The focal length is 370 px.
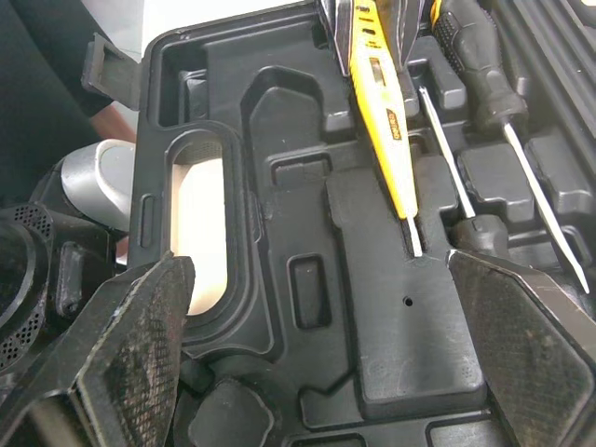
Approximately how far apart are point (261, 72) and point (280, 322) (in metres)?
0.12

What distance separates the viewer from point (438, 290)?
130 mm

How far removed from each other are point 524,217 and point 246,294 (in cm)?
11.0

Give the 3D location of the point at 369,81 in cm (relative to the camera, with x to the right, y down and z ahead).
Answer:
(3.0, -5.9, 15.2)

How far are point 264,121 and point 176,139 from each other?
0.04 metres

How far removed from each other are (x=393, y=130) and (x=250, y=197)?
6.4 cm

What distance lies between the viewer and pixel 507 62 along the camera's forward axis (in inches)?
6.47

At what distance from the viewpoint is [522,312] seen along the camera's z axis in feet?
0.22

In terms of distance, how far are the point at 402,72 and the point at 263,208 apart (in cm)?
8.9

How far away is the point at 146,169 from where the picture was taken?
6.31 inches

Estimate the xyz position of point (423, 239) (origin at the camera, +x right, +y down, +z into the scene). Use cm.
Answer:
(4.7, 0.6, 13.8)

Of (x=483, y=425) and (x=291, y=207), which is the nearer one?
(x=483, y=425)

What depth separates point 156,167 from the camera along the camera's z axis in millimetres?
161

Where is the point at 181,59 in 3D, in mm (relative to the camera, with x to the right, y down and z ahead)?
(-64, -90, 199)

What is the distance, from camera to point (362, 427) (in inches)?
4.76

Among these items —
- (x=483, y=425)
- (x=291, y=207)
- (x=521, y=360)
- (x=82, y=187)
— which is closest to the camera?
(x=521, y=360)

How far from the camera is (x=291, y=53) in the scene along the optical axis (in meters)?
0.19

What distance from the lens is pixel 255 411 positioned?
124mm

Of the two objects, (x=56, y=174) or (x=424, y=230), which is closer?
(x=424, y=230)

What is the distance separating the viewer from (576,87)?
147mm

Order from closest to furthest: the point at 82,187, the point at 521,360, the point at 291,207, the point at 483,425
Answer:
the point at 521,360 → the point at 483,425 → the point at 291,207 → the point at 82,187

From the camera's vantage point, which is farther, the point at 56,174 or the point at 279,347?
the point at 56,174

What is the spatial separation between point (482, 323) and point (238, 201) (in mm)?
99
